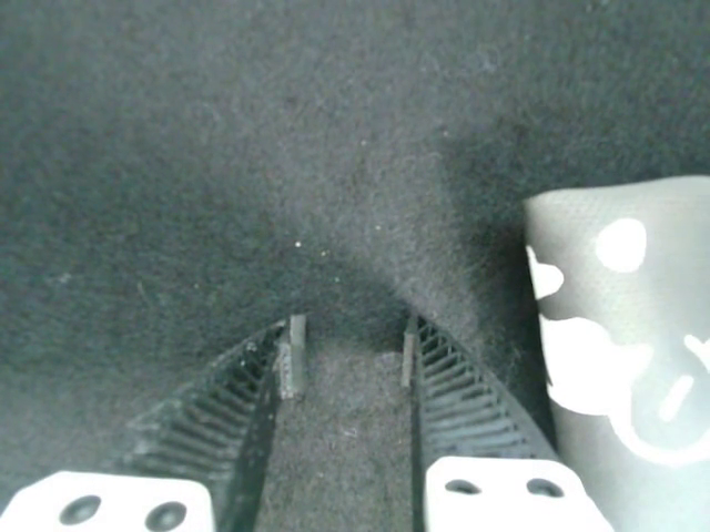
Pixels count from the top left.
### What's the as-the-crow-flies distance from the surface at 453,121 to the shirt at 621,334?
Approximately 7.7 centimeters.

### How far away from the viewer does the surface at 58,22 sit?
It's roughly 15.4 centimeters from the lens.

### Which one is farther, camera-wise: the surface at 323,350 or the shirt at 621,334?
The surface at 323,350 is the more distant one.

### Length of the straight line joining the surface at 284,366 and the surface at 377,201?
About 5.8 centimeters.

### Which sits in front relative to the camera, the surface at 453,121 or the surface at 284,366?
The surface at 284,366 is the nearer one.

